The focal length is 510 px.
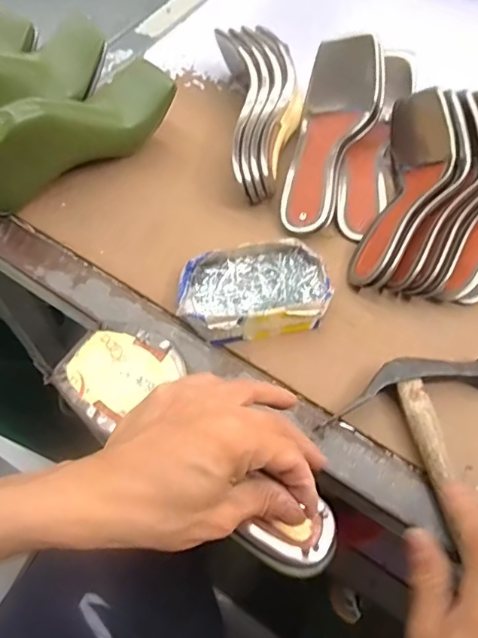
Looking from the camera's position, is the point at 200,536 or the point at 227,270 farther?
the point at 227,270

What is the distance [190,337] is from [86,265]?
0.412 ft

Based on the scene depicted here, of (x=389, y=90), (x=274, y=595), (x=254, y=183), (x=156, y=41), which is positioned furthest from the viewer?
(x=274, y=595)

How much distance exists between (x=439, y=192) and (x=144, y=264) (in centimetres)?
28.1

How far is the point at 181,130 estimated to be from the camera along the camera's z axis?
0.563m

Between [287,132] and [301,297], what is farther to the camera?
[287,132]

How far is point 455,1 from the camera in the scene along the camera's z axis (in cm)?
72.0

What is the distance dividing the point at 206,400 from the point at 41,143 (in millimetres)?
304

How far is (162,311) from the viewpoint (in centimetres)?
45.5

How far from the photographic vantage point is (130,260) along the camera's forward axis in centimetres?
48.1

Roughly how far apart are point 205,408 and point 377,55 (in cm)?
42.8

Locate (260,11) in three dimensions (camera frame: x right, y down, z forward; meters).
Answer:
(0.029, -0.416, 0.683)

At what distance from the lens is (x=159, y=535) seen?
0.809 feet

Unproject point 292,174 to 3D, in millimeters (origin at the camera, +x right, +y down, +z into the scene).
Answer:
(54, -146, 513)

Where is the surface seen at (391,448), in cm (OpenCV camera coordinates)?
(12.0, 10.1, 40.5)

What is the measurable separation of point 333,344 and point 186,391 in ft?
0.620

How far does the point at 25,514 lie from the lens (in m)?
0.235

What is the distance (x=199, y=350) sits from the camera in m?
0.431

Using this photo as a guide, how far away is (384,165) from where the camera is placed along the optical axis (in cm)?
53.5

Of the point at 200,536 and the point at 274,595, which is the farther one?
the point at 274,595

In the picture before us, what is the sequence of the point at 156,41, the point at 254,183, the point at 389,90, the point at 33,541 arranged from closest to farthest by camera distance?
the point at 33,541
the point at 254,183
the point at 389,90
the point at 156,41

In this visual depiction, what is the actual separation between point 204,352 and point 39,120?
0.247 m

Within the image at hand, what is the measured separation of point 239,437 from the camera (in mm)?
264
